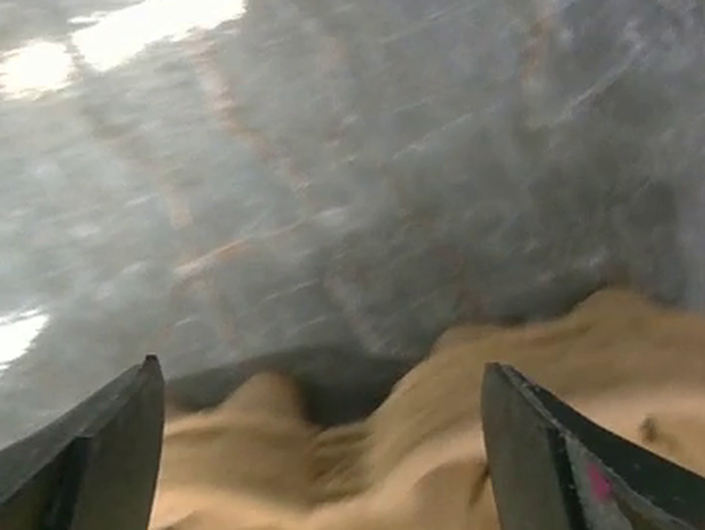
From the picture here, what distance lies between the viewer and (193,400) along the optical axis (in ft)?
0.840

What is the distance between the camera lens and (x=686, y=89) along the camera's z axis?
0.191m

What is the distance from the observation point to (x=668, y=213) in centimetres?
21.0

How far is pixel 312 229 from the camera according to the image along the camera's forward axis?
217 mm

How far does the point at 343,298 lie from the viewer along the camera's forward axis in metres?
0.230

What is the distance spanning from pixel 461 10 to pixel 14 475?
142 millimetres

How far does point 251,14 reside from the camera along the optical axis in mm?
185

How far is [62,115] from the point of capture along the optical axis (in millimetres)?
201

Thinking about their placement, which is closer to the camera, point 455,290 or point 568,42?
point 568,42

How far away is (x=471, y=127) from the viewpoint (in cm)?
19.9

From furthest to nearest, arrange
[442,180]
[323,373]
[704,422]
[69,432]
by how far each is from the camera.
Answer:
[323,373] > [442,180] > [704,422] > [69,432]

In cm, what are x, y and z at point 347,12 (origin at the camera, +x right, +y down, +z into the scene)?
(-0.1, -6.0, 18.4)

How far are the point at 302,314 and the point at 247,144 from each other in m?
0.057

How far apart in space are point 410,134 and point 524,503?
0.108 meters

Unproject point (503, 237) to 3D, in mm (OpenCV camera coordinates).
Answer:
(42, -8, 216)

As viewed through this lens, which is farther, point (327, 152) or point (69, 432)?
point (327, 152)

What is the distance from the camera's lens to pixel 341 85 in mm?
194

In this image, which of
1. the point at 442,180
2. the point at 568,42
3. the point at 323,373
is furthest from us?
the point at 323,373

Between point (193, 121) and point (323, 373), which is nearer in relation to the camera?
point (193, 121)

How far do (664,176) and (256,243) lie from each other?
0.112m

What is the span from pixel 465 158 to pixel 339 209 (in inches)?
1.46

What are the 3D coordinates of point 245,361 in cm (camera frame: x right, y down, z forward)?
(-3.4, 3.1, 24.6)

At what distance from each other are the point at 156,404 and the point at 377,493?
0.212ft
